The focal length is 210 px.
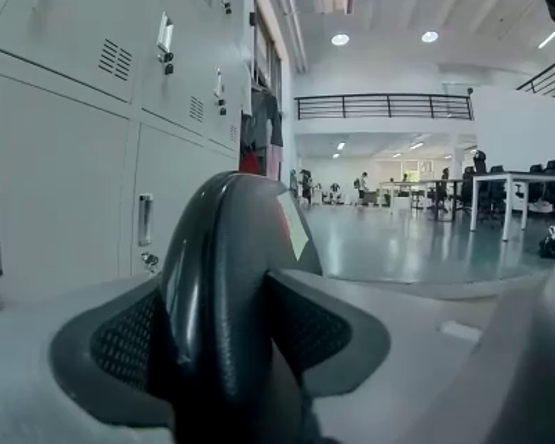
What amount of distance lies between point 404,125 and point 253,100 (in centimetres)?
648.3

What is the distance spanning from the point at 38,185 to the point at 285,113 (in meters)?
6.28

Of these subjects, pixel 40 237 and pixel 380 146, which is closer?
pixel 40 237

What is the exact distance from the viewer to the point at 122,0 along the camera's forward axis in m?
0.17

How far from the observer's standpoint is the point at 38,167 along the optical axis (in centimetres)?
14.5

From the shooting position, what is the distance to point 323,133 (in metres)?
6.60

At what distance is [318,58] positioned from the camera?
19.174 feet

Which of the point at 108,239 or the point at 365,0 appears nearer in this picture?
the point at 108,239

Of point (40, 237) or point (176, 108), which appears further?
point (176, 108)

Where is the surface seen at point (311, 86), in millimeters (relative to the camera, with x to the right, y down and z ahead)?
(1356, -4356, 6180)

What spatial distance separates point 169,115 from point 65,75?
0.26 m

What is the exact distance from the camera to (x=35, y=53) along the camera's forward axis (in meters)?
0.09

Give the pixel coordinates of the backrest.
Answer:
[219, 280]

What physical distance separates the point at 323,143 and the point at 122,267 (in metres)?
7.77

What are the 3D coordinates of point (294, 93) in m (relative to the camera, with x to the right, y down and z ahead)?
(0.789, -4.242, 6.361)

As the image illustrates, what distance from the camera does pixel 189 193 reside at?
521 millimetres

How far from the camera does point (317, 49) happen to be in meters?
5.70

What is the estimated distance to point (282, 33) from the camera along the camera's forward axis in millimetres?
4115
